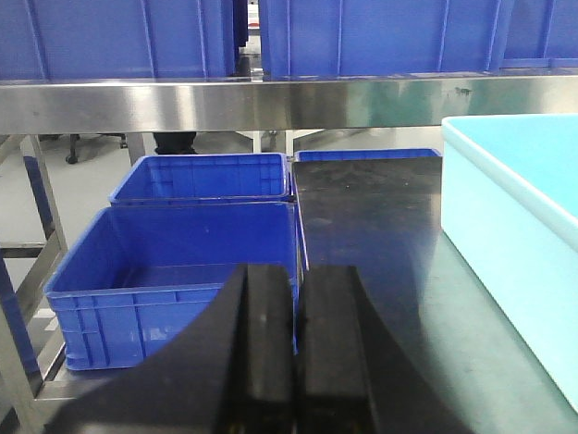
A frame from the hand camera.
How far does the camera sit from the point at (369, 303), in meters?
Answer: Approximately 0.10 meters.
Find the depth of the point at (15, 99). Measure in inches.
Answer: Approximately 21 inches.
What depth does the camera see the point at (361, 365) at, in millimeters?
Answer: Approximately 80 millimeters.
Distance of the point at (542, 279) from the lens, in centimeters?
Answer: Approximately 28 centimeters.
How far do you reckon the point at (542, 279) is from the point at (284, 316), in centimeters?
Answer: Approximately 24 centimeters.
